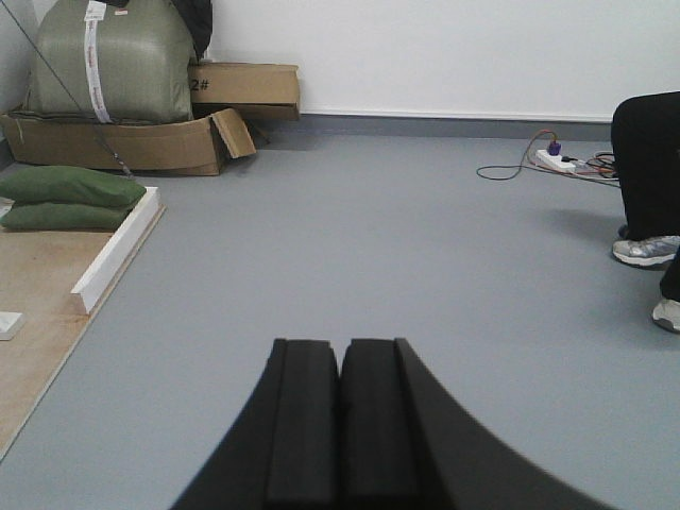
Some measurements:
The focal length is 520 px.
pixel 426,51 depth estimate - 2.55 meters.
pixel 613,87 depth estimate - 2.60 meters.
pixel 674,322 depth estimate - 1.48 meters.
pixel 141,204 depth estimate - 1.89 meters.
